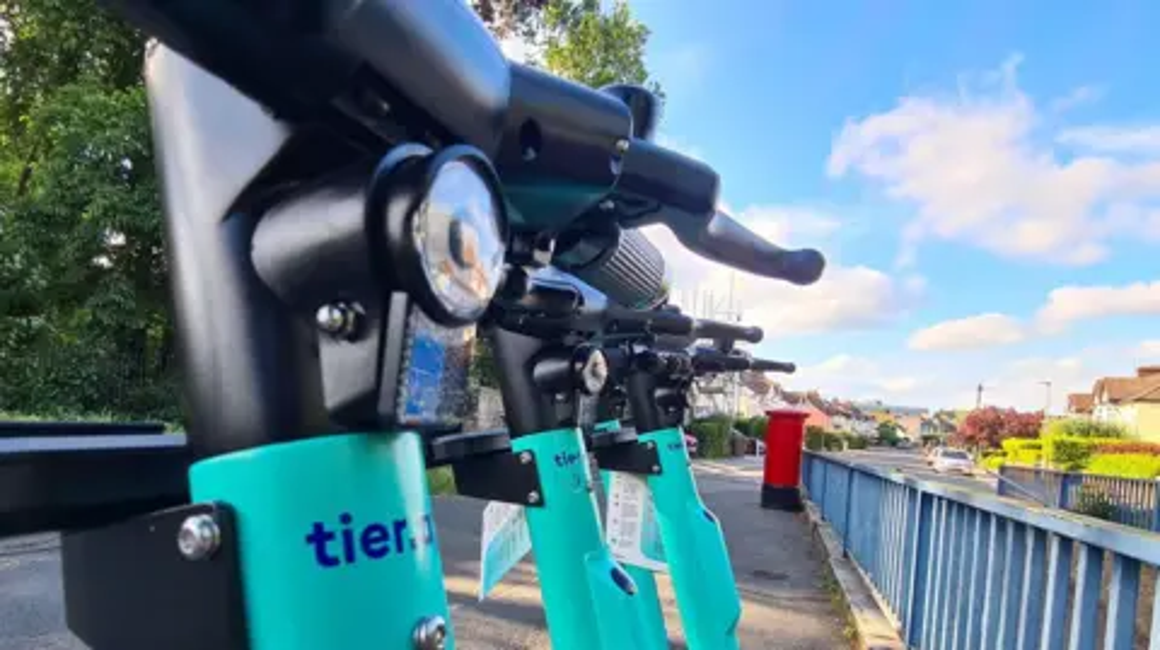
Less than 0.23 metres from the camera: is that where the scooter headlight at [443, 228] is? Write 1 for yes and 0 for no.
0

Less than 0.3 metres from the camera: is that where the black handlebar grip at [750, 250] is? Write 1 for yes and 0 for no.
0

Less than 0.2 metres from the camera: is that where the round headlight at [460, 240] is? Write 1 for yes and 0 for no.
0

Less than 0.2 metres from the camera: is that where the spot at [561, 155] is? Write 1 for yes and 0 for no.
0

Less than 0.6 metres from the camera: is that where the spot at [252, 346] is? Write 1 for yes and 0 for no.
1

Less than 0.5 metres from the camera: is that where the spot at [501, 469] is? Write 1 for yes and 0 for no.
0

